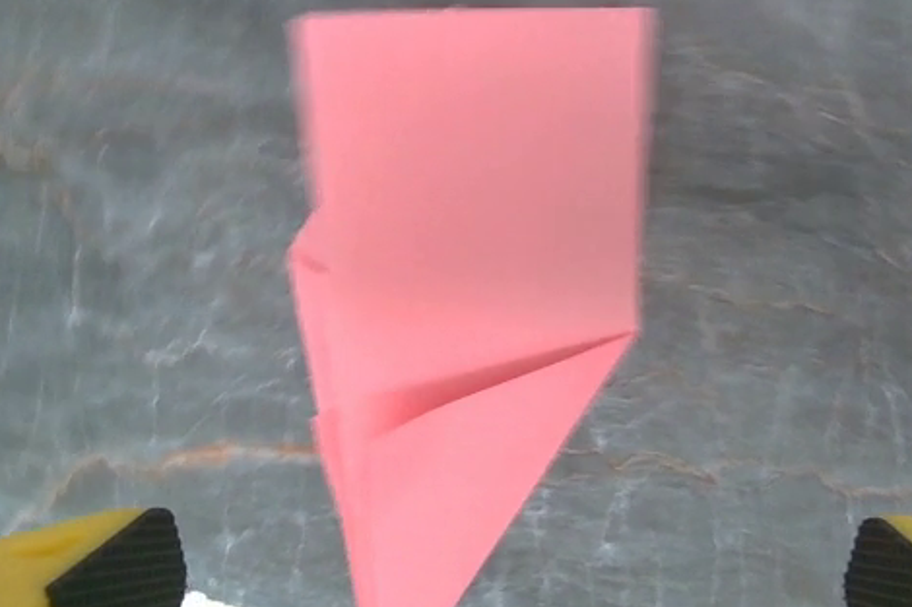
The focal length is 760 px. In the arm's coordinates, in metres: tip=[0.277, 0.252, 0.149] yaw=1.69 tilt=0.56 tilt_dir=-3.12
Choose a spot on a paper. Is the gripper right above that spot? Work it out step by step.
Paper: pixel (464, 253)
Where the gripper would land: (489, 425)
Gap right in the picture ~ -0.008 m
Gap up in the picture ~ 0.052 m
Picture right, in the arm's axes = (cos(yaw), sin(yaw)) = (cos(1.69), sin(1.69)) = (-0.119, 0.993)
Picture up, in the arm's axes = (-sin(yaw), cos(yaw)) = (-0.993, -0.119)
Move = gap right * picture right + gap up * picture up = -0.008 * (-0.119, 0.993) + 0.052 * (-0.993, -0.119) = (-0.051, -0.014) m
Target = tip + move = (0.277, 0.252) + (-0.051, -0.014) = (0.226, 0.238) m
Length of the move = sqrt((-0.051)**2 + (-0.014)**2) = 0.053 m
Lined up (within 0.02 m)? 0.053 >= 0.02, so no
